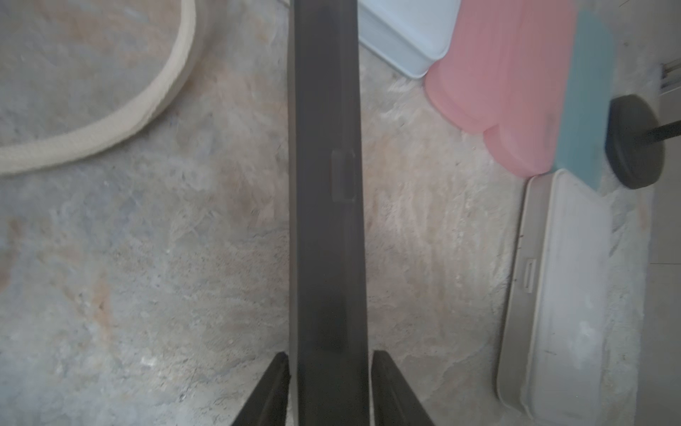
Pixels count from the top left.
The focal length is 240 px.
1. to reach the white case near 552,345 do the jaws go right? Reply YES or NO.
YES
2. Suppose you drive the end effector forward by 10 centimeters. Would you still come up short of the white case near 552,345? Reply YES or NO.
NO
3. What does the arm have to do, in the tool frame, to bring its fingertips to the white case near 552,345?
17.6 centimeters to the right / 7.8 centimeters down / 6.9 centimeters forward
